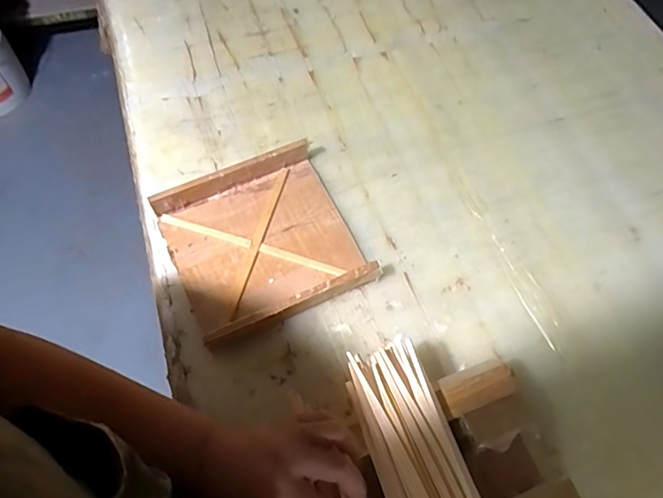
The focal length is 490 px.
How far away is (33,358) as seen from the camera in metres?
0.35

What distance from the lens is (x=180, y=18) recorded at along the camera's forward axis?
760 millimetres

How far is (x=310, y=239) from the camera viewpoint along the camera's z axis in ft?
1.91

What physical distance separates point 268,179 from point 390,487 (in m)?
0.38

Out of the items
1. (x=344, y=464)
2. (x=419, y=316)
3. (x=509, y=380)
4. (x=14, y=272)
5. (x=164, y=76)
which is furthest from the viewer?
(x=14, y=272)

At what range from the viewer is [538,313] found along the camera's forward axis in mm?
557

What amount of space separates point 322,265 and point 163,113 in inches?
12.61

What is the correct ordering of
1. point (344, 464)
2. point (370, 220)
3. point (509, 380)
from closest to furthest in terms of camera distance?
1. point (344, 464)
2. point (509, 380)
3. point (370, 220)

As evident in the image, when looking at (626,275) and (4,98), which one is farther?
(4,98)

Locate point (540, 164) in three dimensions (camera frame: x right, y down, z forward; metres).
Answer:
(0.278, -0.112, 0.646)

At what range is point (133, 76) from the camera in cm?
71.3

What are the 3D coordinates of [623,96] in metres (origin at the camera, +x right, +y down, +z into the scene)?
(0.439, -0.228, 0.728)

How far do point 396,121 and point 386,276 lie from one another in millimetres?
237

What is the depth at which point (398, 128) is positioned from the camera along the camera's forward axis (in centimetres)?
67.0

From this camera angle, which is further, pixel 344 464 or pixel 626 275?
pixel 626 275

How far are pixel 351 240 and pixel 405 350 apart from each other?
0.17 m

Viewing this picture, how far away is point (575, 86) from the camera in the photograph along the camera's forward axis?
73.1 centimetres

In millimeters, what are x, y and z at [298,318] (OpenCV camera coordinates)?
(-37, 77, 541)

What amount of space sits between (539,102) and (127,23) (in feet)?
2.07

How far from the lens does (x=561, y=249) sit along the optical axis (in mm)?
593

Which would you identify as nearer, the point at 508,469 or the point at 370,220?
the point at 508,469

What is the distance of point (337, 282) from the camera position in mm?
528

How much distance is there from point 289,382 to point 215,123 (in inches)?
14.68
